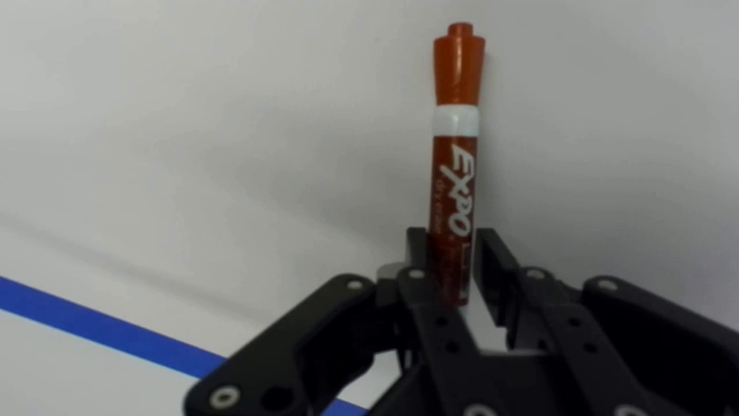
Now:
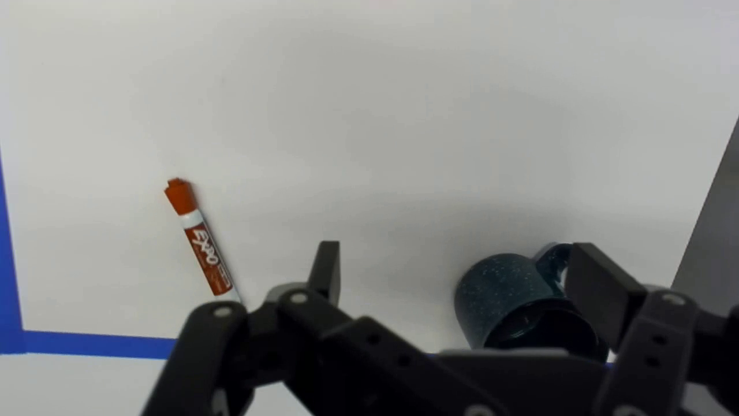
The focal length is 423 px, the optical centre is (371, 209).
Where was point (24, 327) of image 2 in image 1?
out of view
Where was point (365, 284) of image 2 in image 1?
hidden
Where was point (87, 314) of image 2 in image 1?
out of view
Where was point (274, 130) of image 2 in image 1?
out of view
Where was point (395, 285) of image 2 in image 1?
hidden
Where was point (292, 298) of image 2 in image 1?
on the gripper
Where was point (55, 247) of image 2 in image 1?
out of view
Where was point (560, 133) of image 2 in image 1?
out of view
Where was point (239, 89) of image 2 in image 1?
out of view
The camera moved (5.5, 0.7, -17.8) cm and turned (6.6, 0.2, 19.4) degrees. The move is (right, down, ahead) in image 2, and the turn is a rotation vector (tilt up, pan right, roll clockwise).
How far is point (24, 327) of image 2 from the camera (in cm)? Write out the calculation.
Match in image 1: out of view, so can't triangulate
Depth ≈ 37.3 cm
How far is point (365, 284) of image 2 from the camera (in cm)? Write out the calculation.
Match in image 1: hidden, so can't triangulate
Depth ≈ 38.9 cm
